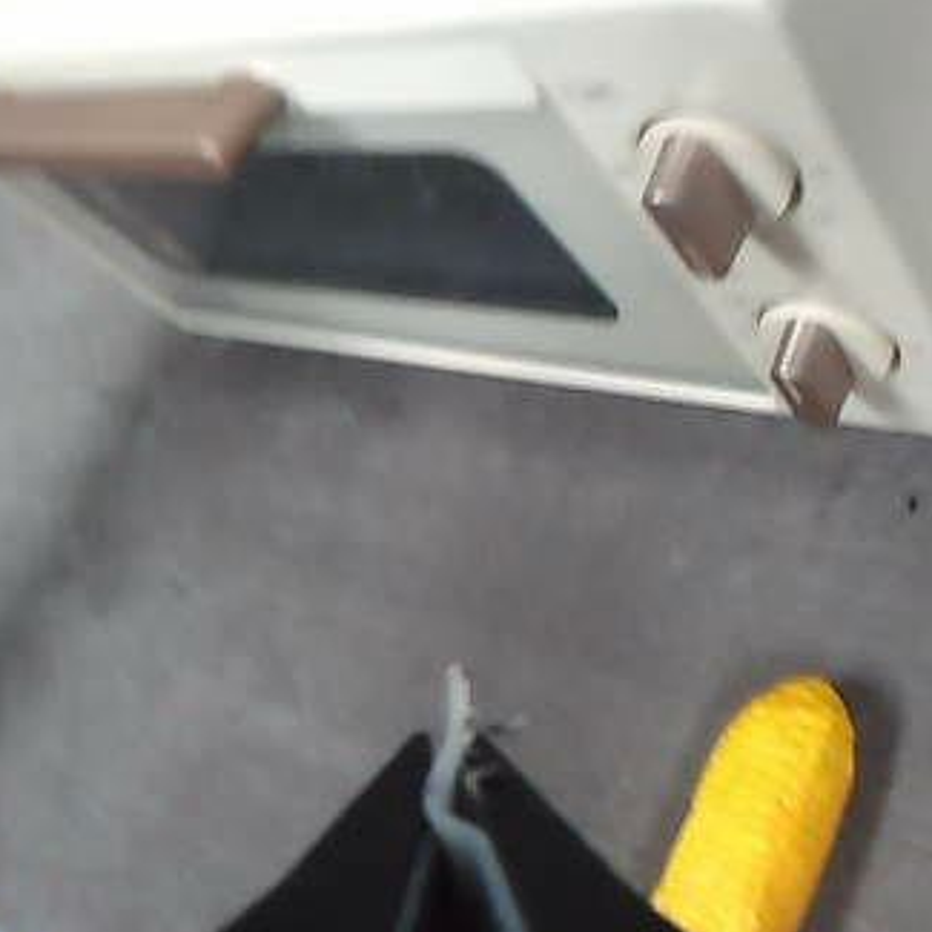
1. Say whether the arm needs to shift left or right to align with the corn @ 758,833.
Looks like right.
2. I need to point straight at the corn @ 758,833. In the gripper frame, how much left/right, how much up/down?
It's 8.0 cm right and 12.7 cm down.
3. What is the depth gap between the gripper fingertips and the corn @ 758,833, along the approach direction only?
Still 16.9 cm.
